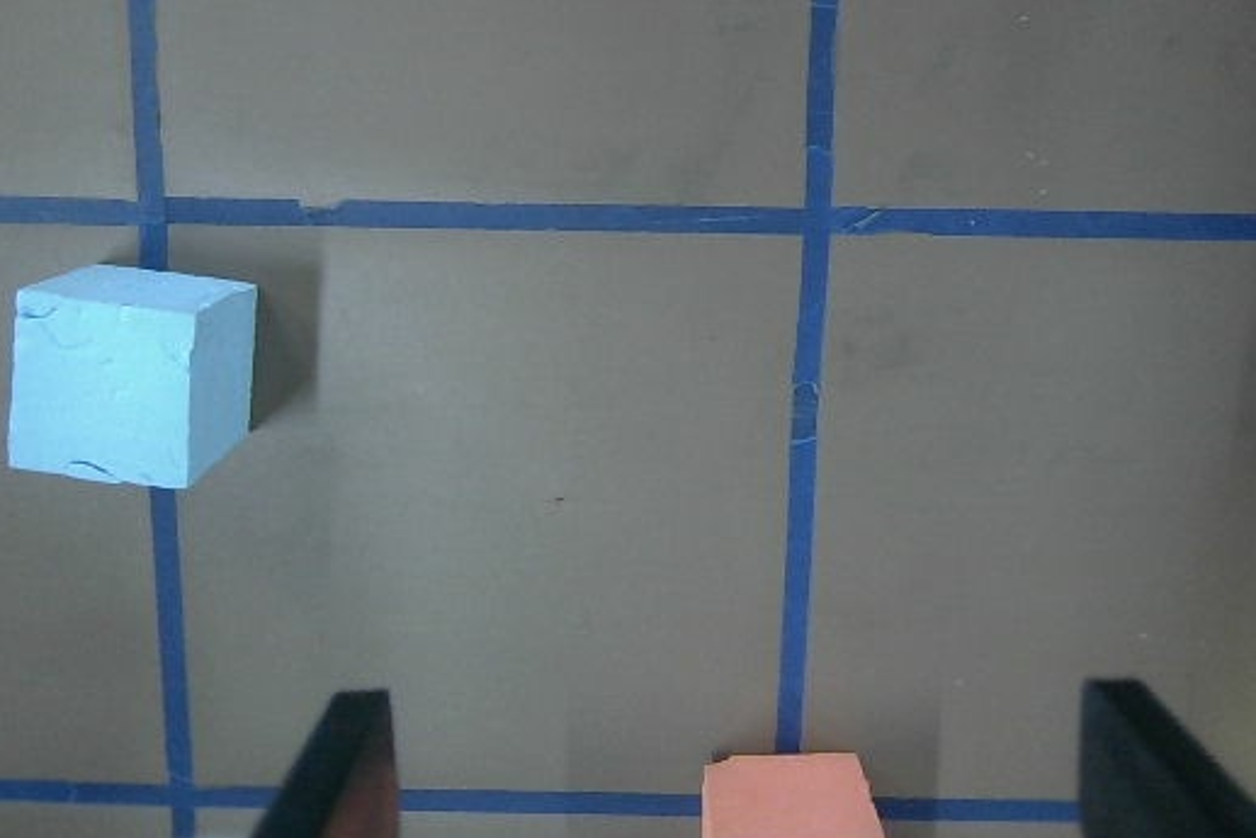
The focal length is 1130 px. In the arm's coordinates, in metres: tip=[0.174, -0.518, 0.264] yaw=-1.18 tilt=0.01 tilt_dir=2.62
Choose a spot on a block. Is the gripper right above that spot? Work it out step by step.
Block: pixel (132, 382)
Going straight down, the gripper lands at: (684, 376)
Error right in the image ≈ -0.180 m
Error up in the image ≈ 0.012 m
Image right, in the arm's axes = (cos(yaw), sin(yaw)) = (cos(-1.18), sin(-1.18)) = (0.381, -0.925)
Image up, in the arm's axes = (-sin(yaw), cos(yaw)) = (0.925, 0.381)
Move = error right · image right + error up · image up = -0.180 · (0.381, -0.925) + 0.012 · (0.925, 0.381) = (-0.057, 0.171) m
Goal = tip + move = (0.174, -0.518) + (-0.057, 0.171) = (0.117, -0.347) m
Length of the move = √((-0.057)² + 0.171²) = 0.180 m
Lined up (within 0.02 m)? 0.180 ≥ 0.02, so no
